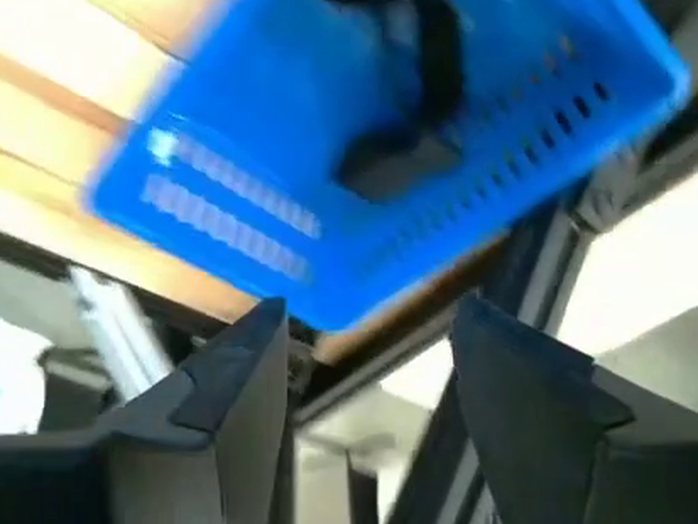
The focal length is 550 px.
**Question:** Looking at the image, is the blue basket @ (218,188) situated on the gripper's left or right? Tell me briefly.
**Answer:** Left!

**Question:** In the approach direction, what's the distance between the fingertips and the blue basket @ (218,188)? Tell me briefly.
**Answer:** The blue basket @ (218,188): 11.3 cm.

